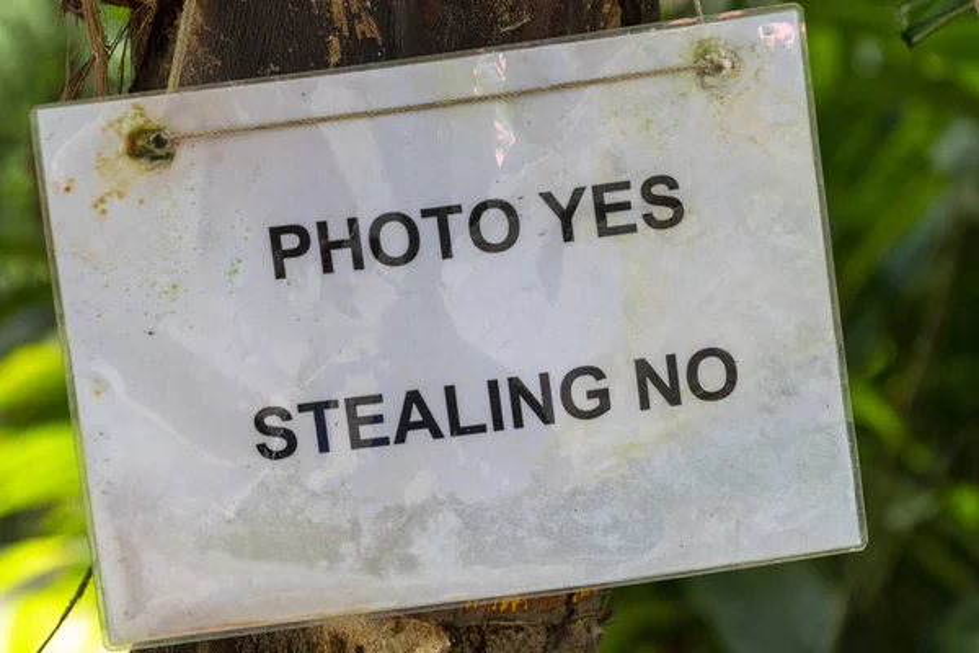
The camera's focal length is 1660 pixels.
Measured from the camera, the thin cord seen at (704, 69) is 65.4 cm away.
Measured from the camera, the sign seen at (454, 328) is 65.5 cm away.
Measured from the camera, the point at (702, 97) is 65.5 cm away.
Measured from the camera, the point at (767, 319) is 66.4 cm away.
Measured from the camera, the point at (152, 384) is 65.1 cm away.
Measured from the camera, the point at (64, 203) is 65.1 cm away.
